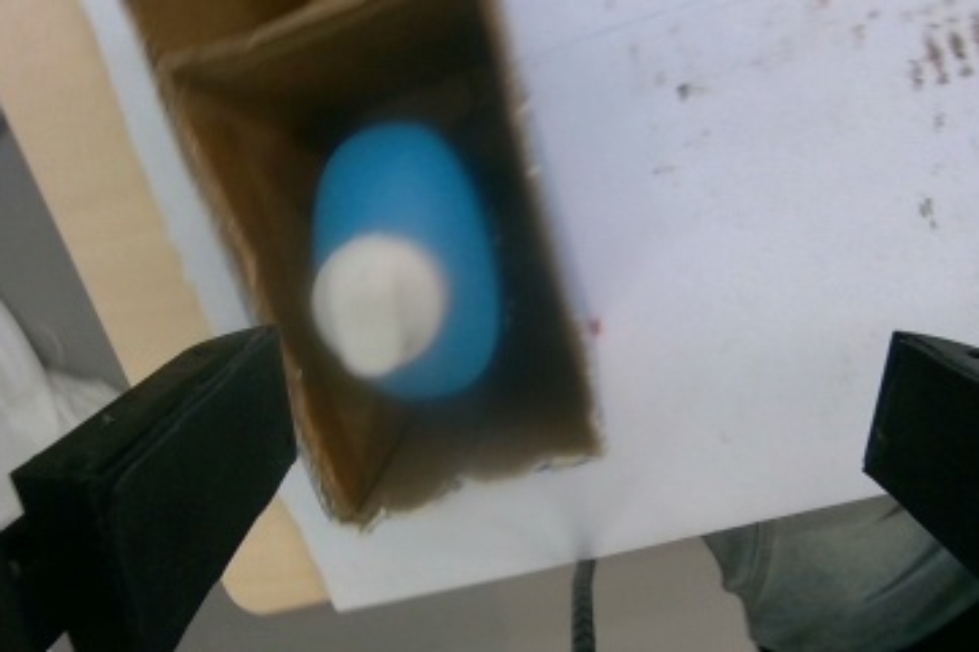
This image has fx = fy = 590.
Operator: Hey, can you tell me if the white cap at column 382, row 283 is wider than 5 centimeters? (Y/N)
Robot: N
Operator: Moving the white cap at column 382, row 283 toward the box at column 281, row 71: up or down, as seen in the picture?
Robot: Up
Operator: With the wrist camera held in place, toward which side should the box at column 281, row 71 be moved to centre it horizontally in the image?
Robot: Right
